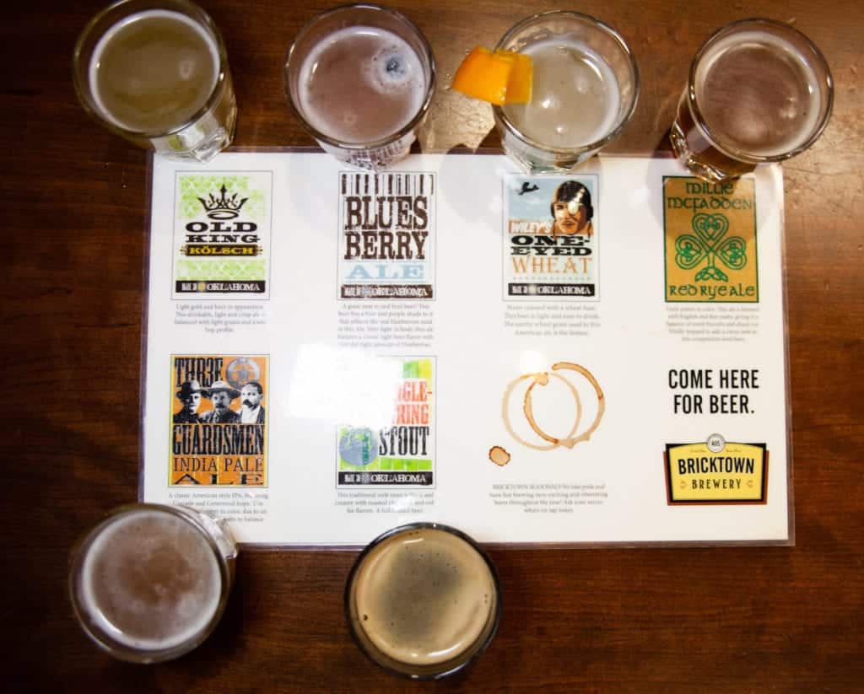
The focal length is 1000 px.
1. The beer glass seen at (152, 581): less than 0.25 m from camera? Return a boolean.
False
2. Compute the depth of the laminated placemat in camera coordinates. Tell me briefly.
0.489 m or so.
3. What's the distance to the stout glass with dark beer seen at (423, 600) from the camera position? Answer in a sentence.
The stout glass with dark beer seen at (423, 600) sits about 0.473 m away.
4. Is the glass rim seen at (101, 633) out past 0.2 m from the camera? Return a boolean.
True
